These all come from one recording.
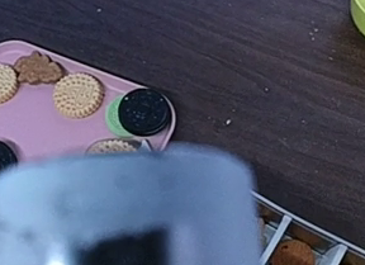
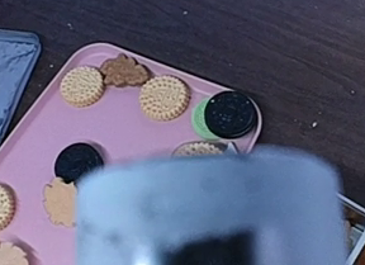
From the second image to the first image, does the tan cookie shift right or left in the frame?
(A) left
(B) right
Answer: (A) left
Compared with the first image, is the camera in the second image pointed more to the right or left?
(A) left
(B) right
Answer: (A) left
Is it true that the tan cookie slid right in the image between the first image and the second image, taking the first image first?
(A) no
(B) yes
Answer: (B) yes
